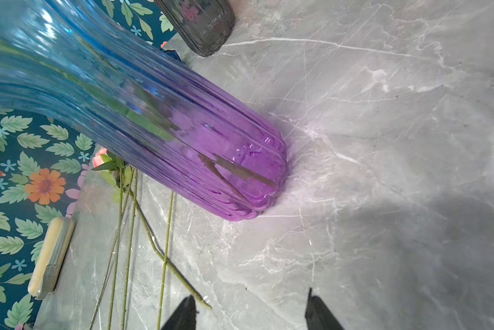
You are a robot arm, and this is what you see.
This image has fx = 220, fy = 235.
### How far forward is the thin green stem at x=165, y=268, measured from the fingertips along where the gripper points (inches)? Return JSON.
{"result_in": 6}

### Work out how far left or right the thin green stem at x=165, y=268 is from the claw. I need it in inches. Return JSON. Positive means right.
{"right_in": -4}

